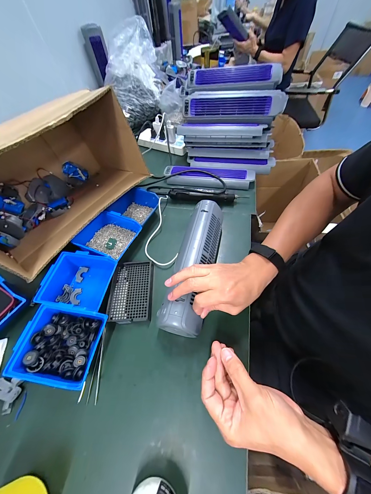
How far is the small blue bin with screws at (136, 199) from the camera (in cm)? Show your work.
Edges: (106, 210), (158, 197)
Real size ≈ 15.7 cm
Size in the image = √((158 - 106)² + (210 - 197)²) = 54 px
Focal length ≈ 180 px
Depth = focal length × real size / size in the image = 180 × 15.7 / 54 = 52.3 cm
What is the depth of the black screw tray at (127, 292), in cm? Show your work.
Edges: (129, 262), (129, 323)
Real size ≈ 13.6 cm
Size in the image = 323 - 262 = 61 px
Depth = focal length × real size / size in the image = 180 × 13.6 / 61 = 40.1 cm
